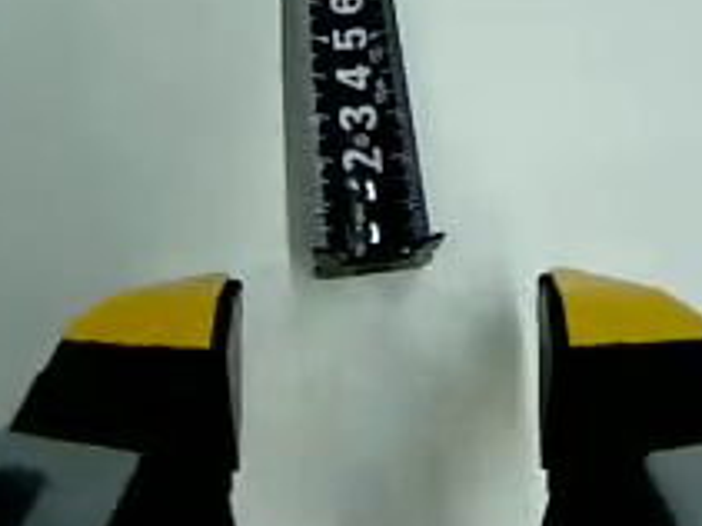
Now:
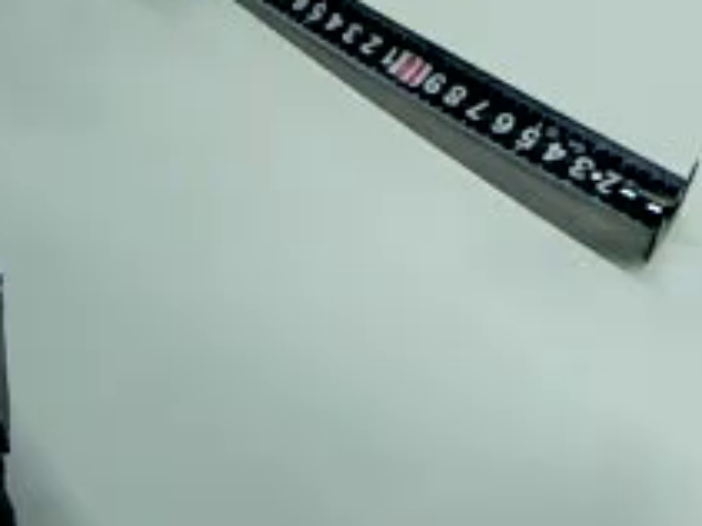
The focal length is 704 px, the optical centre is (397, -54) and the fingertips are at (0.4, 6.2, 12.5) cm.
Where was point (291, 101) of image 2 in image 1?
out of view
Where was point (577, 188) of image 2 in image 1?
[323, 135]
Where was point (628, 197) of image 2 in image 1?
[361, 197]
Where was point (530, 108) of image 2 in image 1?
[383, 11]
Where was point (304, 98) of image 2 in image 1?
out of view
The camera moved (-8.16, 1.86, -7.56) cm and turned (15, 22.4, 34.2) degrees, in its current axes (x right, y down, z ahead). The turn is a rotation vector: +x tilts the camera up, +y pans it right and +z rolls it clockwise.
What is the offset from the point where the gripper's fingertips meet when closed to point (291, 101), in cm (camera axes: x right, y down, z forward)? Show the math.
Same point in image 1: out of view, so can't triangulate
Estimated depth ≈ 24.6 cm
Right of the camera ≈ -3.8 cm
Down from the camera ≈ 5.6 cm
From the fingertips = (right, down, depth) − fingertips = (-3.8, 5.6, 24.6) − (0.4, 6.2, 12.5) = (-4.2, -0.6, 12.1) cm
If I closed now, would that point be between the fingertips? no
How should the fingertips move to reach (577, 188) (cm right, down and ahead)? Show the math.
Same point in image 1: (323, 135)
Lens distortion: noticeable, but triangulation still works here
Without the rotation = (323, 135) rotated by (-15, -22.4, -34.2) degrees = (223, 476)
Shift in x = 223 − 577 = -354 px
Pixels from centre = 223 − 397 = -174 px
Depth = (focal length × move right − pixels from centre × move ahead) ÷ shift = (704 × (-8.16) − (-174) × (-7.56)) ÷ (-354) = (-5744.64 − 1315.44) ÷ (-354) = -7060.08 ÷ (-354) = 19.9 cm
Right of the camera ≈ 5.4 cm
Down from the camera ≈ 7.3 cm
From the fingertips = (right, down, depth) − fingertips = (5.4, 7.3, 19.9) − (0.4, 6.2, 12.5) = (5.0, 1.1, 7.4) cm
If I closed now, would that point be between the fingertips? no
